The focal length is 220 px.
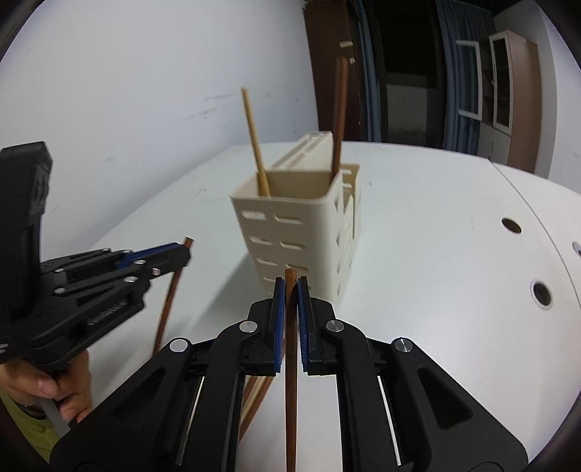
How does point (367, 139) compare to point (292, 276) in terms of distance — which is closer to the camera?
point (292, 276)

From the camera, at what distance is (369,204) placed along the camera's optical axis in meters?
0.43

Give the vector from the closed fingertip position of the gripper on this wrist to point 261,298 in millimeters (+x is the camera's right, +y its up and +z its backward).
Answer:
(-39, -54, -152)

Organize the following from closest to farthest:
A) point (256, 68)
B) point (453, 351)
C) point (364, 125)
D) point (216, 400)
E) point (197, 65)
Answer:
point (216, 400), point (453, 351), point (197, 65), point (256, 68), point (364, 125)

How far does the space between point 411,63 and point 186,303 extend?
11.445 feet

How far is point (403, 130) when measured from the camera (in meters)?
2.80

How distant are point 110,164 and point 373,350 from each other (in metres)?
0.84

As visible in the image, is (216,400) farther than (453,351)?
No

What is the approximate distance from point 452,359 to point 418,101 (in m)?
3.44

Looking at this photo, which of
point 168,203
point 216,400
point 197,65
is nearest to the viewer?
point 216,400

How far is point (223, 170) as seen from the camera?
0.73m

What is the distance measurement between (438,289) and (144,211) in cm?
73.8

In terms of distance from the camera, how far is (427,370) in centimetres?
5.1

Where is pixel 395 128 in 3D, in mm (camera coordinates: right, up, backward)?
(1585, 1513, -2845)

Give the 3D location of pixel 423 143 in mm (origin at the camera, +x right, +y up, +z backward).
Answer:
(2020, 1291, -2742)

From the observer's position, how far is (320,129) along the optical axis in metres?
2.15

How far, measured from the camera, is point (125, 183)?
61.9 centimetres

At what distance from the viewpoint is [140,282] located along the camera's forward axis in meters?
0.13

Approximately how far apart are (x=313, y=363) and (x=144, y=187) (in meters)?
0.86

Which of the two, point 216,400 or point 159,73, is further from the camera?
point 159,73

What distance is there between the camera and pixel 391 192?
0.47 meters

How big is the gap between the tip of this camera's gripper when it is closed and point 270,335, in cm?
5.2

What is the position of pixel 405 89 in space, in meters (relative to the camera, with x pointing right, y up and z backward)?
(1.645, 1.997, -2.396)

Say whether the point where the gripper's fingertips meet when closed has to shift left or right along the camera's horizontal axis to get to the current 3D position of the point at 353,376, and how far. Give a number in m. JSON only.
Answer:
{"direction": "right", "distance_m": 0.018}

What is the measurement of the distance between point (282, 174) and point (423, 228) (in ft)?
0.96

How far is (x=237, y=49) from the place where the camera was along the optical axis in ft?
3.01

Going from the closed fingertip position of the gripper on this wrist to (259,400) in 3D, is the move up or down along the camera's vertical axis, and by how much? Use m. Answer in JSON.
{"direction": "down", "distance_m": 0.131}
